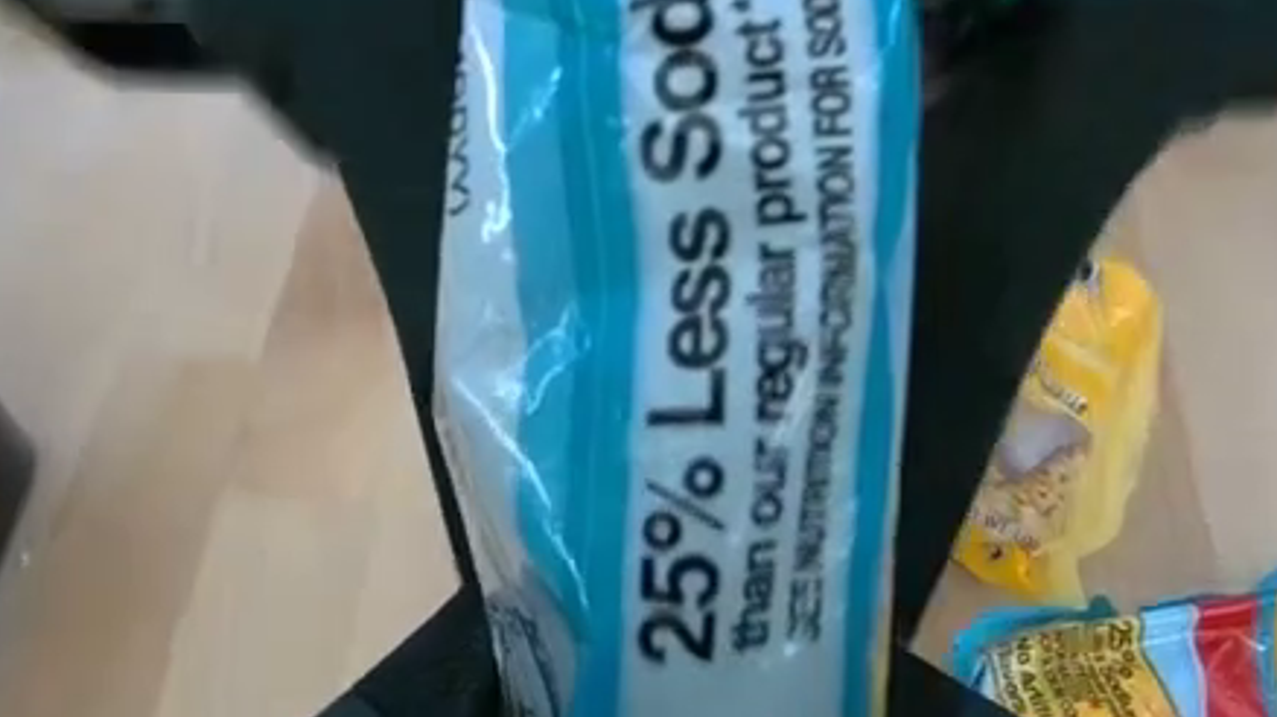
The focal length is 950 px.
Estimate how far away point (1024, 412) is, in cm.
25.1
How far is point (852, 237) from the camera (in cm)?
6.0
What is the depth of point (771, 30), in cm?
6.0
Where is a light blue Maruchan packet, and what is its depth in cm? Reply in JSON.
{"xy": [680, 193], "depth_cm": 6.0}
